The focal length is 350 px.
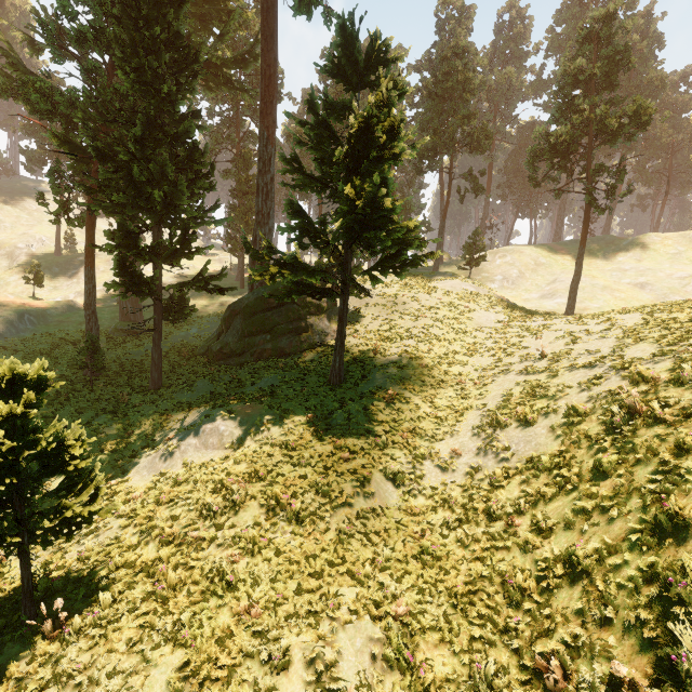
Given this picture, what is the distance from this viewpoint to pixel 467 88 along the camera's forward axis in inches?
1396

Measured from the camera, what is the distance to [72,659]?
6.89m

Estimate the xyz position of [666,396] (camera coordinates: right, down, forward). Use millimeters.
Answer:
(8390, 1316, 9055)

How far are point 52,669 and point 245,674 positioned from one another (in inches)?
159

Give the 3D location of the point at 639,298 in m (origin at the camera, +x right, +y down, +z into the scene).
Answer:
(29.59, -4.74, 34.88)

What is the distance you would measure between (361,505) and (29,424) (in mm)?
9024

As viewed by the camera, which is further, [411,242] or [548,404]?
[411,242]

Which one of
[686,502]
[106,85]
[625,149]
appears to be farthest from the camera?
[625,149]

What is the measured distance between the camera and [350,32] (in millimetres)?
14781

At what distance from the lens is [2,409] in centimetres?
688

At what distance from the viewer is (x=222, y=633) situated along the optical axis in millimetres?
6898

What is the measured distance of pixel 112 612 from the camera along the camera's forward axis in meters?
7.70

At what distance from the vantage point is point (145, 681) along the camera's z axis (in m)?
6.28

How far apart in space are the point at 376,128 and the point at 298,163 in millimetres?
5157

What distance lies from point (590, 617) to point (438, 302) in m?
23.2

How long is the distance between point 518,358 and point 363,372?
26.8ft

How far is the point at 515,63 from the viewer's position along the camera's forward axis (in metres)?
59.5

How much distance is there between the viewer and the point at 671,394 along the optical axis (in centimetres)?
908

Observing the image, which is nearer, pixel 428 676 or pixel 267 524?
pixel 428 676

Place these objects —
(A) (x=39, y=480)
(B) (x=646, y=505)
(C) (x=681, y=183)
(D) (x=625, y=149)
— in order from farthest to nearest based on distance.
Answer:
(C) (x=681, y=183) → (D) (x=625, y=149) → (A) (x=39, y=480) → (B) (x=646, y=505)

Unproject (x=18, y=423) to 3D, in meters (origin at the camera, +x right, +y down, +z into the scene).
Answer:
(-7.60, 1.80, 8.04)

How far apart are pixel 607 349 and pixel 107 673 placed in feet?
59.3
